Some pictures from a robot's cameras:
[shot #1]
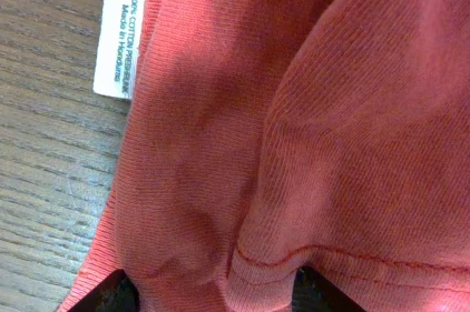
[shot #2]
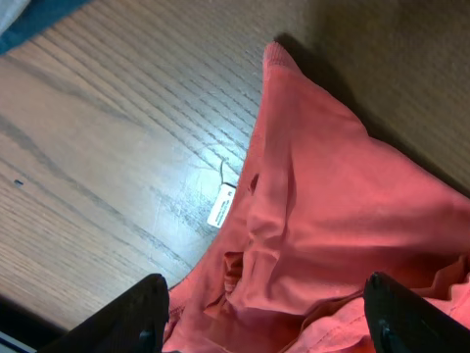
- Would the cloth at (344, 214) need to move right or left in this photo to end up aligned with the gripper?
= left
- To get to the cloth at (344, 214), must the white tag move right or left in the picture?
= right
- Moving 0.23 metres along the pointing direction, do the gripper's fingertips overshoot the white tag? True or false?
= True
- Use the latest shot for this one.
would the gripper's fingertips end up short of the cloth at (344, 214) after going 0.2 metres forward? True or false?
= False
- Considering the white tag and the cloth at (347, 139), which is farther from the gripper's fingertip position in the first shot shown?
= white tag
